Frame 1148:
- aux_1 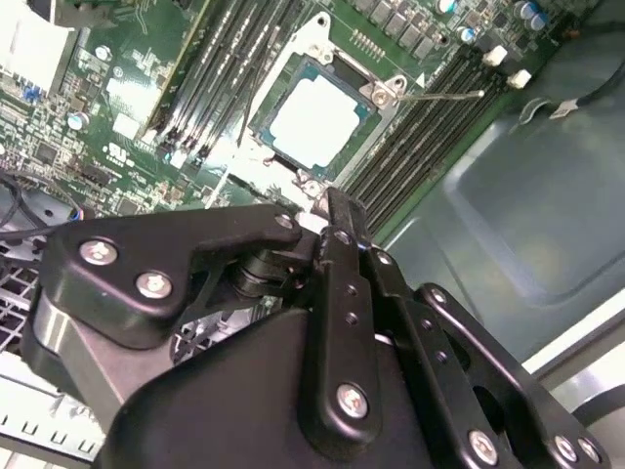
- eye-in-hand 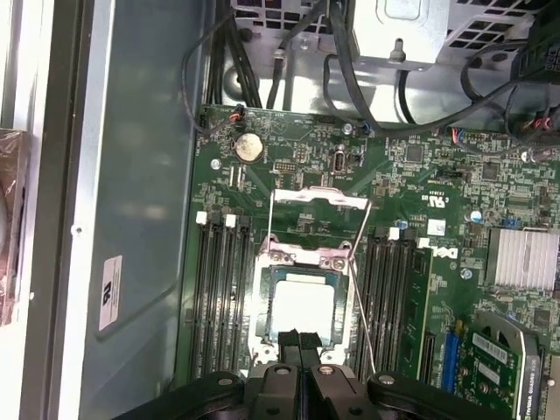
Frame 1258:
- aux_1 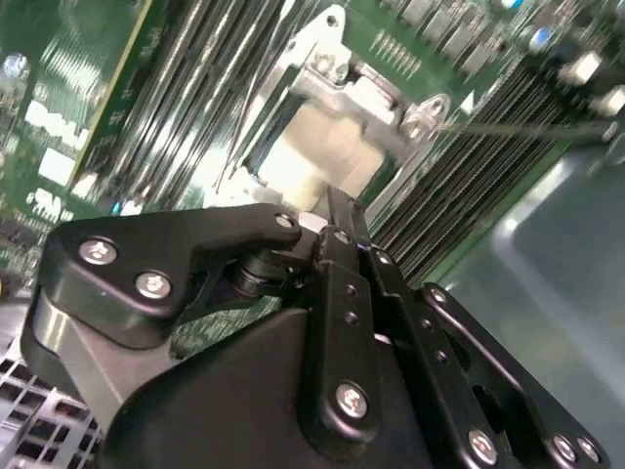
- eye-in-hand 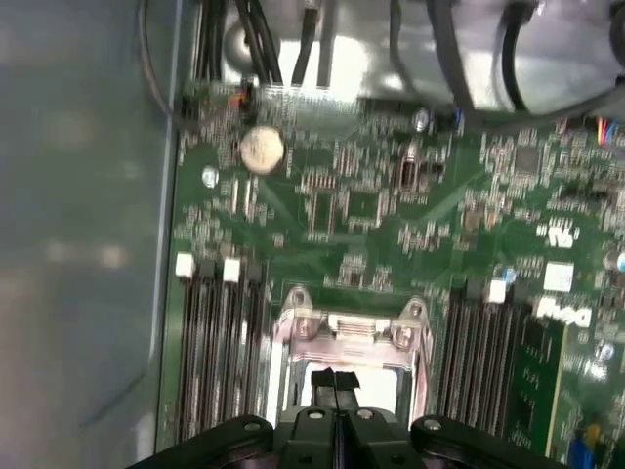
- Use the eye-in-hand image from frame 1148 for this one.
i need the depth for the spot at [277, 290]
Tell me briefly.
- Roughly 254 mm from the viewpoint.
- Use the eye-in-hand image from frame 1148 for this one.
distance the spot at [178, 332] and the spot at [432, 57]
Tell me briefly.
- About 248 mm apart.
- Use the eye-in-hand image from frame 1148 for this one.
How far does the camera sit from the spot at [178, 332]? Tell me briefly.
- I'd say 264 mm.
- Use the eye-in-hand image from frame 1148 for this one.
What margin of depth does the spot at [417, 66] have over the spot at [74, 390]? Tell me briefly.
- Around 69 mm deeper.
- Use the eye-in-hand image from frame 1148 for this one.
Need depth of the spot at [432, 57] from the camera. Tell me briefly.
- Estimated at 176 mm.
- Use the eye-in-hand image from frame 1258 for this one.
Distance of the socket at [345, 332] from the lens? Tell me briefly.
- Somewhere near 180 mm.
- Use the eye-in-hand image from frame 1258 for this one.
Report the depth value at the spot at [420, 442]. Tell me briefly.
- That's 104 mm.
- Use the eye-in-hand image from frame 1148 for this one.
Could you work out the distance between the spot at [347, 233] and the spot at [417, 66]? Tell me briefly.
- 124 mm
